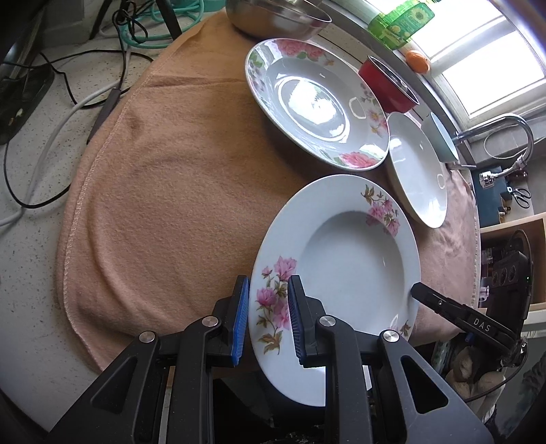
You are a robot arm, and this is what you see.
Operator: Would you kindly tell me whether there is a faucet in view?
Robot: Yes, there is.
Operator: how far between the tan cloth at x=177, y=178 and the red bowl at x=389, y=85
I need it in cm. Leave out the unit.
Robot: 28.6
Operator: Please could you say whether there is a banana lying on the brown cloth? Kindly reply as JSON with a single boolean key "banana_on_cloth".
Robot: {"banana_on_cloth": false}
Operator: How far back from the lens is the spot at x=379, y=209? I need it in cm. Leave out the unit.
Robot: 17.0
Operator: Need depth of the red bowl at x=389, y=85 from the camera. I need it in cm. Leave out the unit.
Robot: 20.2
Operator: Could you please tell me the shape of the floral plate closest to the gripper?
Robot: Round
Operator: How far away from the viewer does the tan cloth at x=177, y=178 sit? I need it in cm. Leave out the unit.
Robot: 13.8
